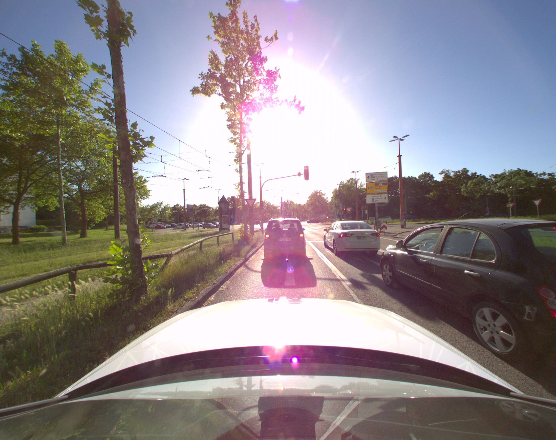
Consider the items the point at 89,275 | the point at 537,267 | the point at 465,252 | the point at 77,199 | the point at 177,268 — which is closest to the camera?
the point at 537,267

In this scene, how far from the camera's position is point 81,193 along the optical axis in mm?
26780

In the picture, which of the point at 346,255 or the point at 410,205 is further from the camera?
the point at 410,205

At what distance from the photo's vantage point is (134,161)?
3762 mm

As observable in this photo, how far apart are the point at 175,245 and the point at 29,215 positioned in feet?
159

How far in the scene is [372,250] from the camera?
27.3ft

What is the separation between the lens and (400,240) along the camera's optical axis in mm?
4354

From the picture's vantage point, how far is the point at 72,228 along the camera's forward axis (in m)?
42.4

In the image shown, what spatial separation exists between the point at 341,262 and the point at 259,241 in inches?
267

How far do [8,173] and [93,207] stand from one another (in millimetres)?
7706

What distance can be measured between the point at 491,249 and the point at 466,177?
2920 inches

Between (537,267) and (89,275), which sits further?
(89,275)

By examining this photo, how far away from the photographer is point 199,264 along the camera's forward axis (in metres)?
6.10

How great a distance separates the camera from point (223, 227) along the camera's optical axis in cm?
3023

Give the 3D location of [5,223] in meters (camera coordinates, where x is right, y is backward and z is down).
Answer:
(-47.41, -35.74, 0.86)

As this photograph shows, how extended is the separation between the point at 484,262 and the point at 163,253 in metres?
6.20

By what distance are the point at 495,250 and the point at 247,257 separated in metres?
6.92

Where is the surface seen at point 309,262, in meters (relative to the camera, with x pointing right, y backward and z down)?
(0.99, -7.55, 1.54)

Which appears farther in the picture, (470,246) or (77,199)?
(77,199)

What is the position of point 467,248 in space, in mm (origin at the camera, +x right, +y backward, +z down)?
(2828, -3162, 451)

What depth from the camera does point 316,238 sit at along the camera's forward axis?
1679cm

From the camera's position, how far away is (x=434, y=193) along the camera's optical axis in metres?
71.5

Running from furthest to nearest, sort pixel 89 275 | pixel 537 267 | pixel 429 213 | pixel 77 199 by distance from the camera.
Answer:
1. pixel 429 213
2. pixel 77 199
3. pixel 89 275
4. pixel 537 267
